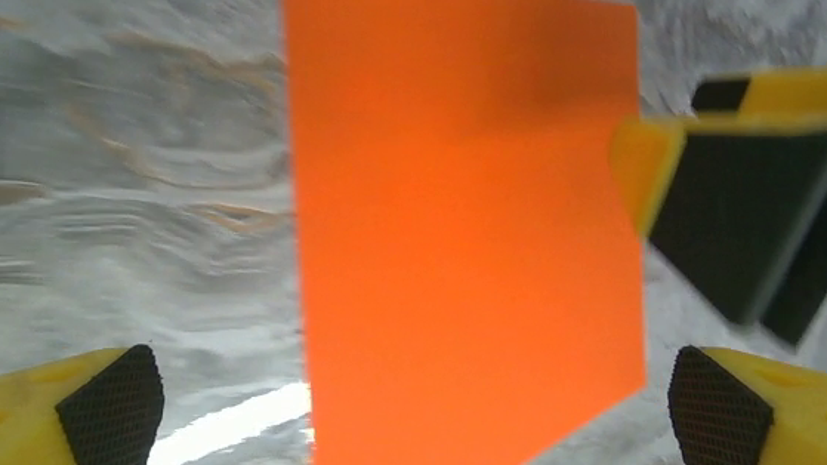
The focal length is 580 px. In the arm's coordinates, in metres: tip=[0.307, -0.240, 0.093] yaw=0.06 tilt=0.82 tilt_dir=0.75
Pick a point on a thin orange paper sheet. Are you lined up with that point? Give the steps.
Thin orange paper sheet: at (469, 245)
Where the gripper would land, going straight down: (227, 301)
Gap right in the picture ≈ 0.091 m
Gap up in the picture ≈ 0.010 m
Picture right, in the arm's axes = (cos(yaw), sin(yaw)) = (cos(0.06), sin(0.06)) = (0.998, 0.060)
Picture up, in the arm's axes = (-sin(yaw), cos(yaw)) = (-0.060, 0.998)
Move = gap right · picture right + gap up · picture up = 0.091 · (0.998, 0.060) + 0.010 · (-0.060, 0.998) = (0.090, 0.015) m
Goal = tip + move = (0.307, -0.240) + (0.090, 0.015) = (0.397, -0.225) m
Length of the move = √(0.090² + 0.015²) = 0.091 m
Lined up (within 0.02 m)? 0.091 ≥ 0.02, so no
